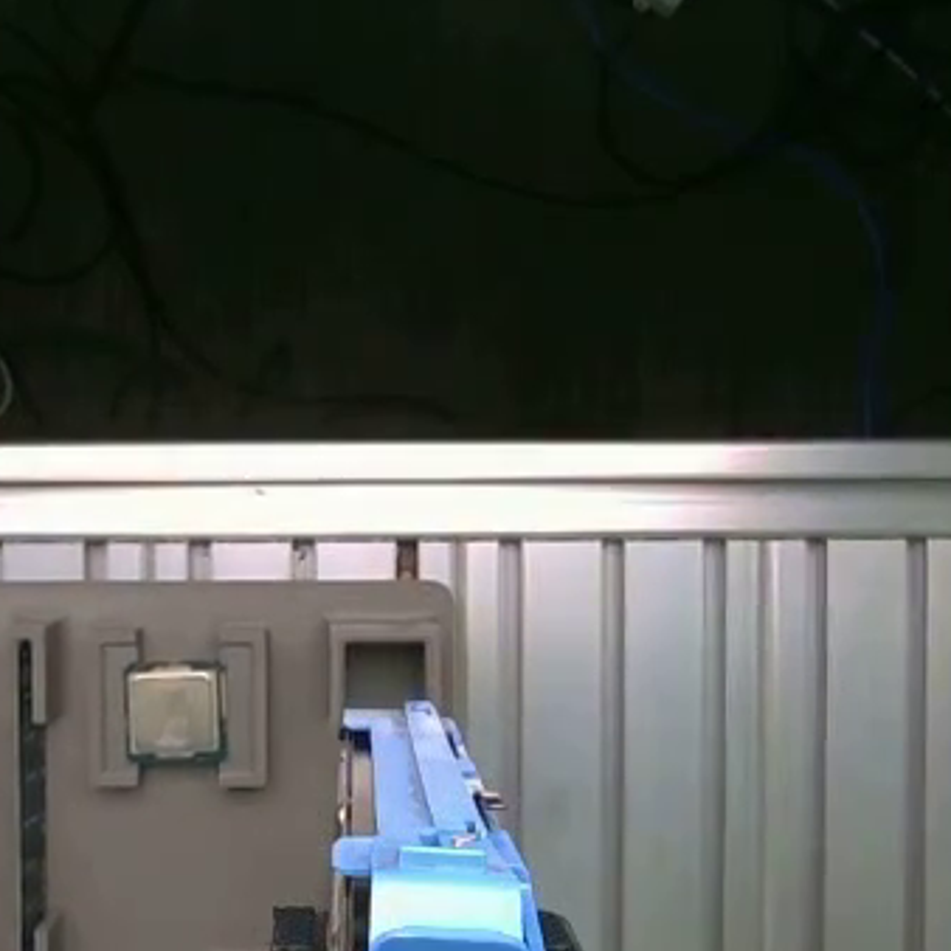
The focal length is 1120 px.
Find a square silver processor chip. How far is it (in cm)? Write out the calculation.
Position in the image: (173, 704)
Endpoints: (175, 665), (175, 761)
Span in the image = 761 - 665 = 96 px
True span ≈ 3.5 cm
Distance from the camera = focal length * true span / span in the image = 1120 * 3.5 / 96 = 40.8 cm
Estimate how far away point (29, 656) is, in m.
0.403
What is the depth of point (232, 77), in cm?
125.4
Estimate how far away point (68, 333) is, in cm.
125.9
